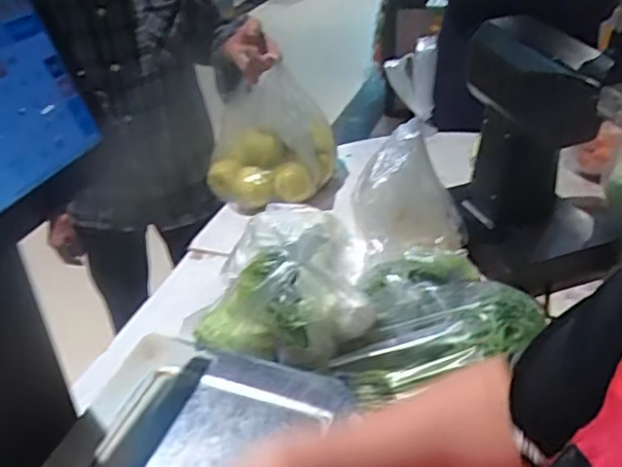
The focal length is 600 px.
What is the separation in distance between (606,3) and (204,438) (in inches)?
45.55

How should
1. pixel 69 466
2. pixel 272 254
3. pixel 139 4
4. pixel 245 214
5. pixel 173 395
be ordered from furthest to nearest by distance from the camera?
1. pixel 245 214
2. pixel 139 4
3. pixel 272 254
4. pixel 173 395
5. pixel 69 466

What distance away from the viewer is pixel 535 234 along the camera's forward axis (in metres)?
0.95

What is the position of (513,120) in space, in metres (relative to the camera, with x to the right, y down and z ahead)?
(0.299, -0.166, 0.899)

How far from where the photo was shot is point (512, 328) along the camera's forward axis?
72.4 centimetres

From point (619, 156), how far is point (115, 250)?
3.436 ft

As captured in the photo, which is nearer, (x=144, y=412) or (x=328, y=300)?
(x=144, y=412)

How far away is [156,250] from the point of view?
4.682 ft

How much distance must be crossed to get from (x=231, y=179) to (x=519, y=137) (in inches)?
21.80

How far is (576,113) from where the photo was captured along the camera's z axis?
34.00 inches

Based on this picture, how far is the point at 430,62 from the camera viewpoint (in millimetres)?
793

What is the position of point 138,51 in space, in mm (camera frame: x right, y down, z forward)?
(-322, -339, 1099)

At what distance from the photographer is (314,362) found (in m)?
0.75

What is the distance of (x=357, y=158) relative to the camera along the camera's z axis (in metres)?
1.31

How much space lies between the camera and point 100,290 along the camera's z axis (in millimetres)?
1446

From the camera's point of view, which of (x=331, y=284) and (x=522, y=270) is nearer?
(x=331, y=284)

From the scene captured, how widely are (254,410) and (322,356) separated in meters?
0.17

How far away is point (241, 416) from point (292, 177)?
0.61 m

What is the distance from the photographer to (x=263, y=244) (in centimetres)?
79.3

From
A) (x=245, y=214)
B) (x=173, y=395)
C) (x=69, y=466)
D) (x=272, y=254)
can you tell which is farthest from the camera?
(x=245, y=214)

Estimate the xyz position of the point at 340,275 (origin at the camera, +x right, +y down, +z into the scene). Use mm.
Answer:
(51, 71, 1025)

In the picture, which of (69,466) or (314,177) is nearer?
(69,466)

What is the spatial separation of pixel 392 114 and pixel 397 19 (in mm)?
544
